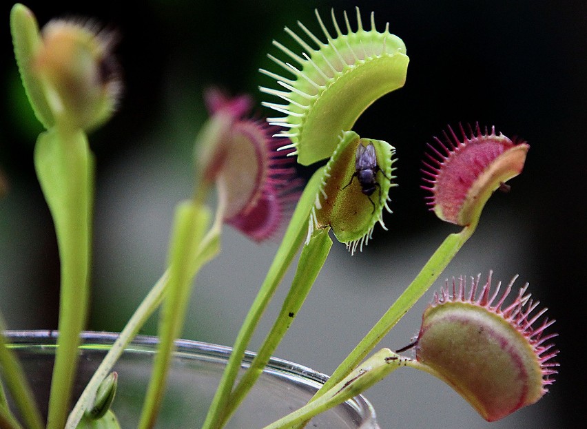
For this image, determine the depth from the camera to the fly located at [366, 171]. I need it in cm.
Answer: 10.8cm.
